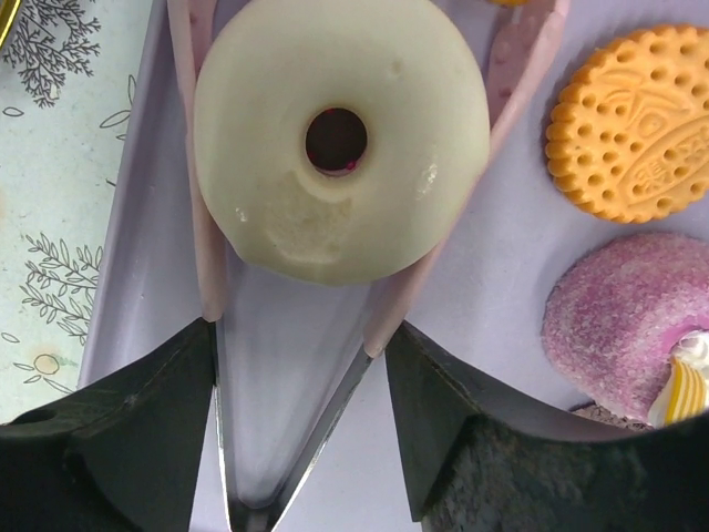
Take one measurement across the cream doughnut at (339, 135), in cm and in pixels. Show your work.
Real size ≈ 6.4 cm
Opposite edges: (193, 142), (487, 142)
Size in pixels = 487 - 193 = 294 px
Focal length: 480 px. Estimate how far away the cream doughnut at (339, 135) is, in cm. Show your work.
Depth = focal length × real size / size in pixels = 480 × 6.4 / 294 = 10.4 cm
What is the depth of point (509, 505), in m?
0.061
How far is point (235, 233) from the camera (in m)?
0.109
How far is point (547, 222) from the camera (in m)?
0.138
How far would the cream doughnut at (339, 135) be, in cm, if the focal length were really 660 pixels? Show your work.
Depth = focal length × real size / size in pixels = 660 × 6.4 / 294 = 14.4 cm
